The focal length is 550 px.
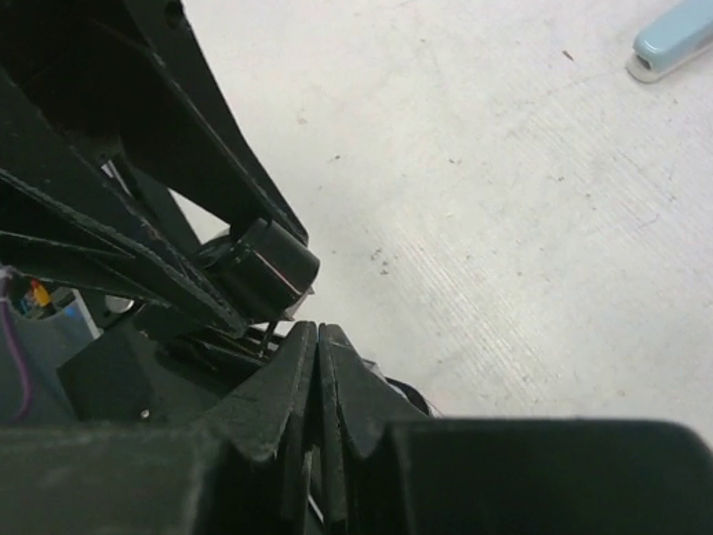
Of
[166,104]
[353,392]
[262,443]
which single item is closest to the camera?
[262,443]

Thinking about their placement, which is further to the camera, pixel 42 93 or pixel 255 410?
pixel 42 93

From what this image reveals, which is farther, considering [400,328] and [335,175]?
[335,175]

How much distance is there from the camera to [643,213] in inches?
15.97

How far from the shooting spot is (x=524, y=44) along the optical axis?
46.7 centimetres

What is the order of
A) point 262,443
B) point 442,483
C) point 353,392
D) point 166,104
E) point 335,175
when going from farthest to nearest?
point 335,175
point 166,104
point 353,392
point 262,443
point 442,483

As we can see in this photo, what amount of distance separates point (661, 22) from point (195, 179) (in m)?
0.393

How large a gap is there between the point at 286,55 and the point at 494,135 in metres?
0.216

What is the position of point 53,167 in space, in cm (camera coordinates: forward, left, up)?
(12.3, 7.1, 2.4)

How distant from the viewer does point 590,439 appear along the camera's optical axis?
34 mm

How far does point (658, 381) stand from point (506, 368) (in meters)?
0.097

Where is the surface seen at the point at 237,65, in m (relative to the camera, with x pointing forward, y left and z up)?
(0.527, 0.117, 0.199)

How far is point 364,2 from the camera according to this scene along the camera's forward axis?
517 millimetres

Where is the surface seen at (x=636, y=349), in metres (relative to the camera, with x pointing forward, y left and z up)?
(0.380, -0.191, -0.056)

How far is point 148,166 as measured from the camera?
162mm

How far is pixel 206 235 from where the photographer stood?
480 millimetres

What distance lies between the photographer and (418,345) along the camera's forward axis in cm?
41.1

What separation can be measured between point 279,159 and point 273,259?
34.7cm

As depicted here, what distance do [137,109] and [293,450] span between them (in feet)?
0.368

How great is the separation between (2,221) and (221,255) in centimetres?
6.4

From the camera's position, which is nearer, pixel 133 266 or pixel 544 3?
pixel 133 266

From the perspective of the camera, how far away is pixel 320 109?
0.491m

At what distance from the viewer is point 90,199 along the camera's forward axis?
5.12 inches
